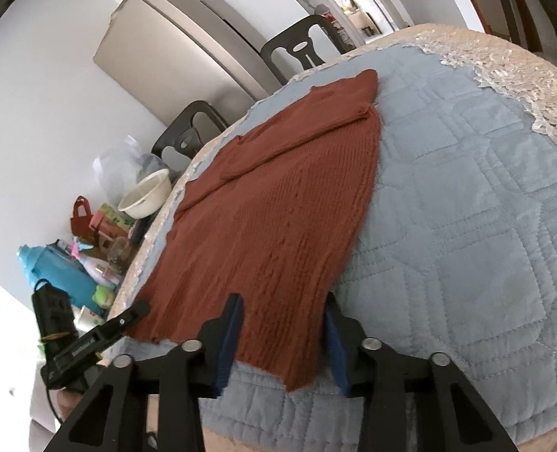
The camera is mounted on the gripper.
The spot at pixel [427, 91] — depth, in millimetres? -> About 170 millimeters
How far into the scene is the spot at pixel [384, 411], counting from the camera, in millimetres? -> About 43 millimeters
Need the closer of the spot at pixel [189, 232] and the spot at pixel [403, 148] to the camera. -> The spot at pixel [403, 148]
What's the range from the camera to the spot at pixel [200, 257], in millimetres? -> About 229 millimeters
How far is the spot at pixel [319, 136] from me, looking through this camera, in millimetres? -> About 223 millimeters
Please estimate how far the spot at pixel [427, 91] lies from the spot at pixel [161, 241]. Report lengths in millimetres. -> About 466 millimeters
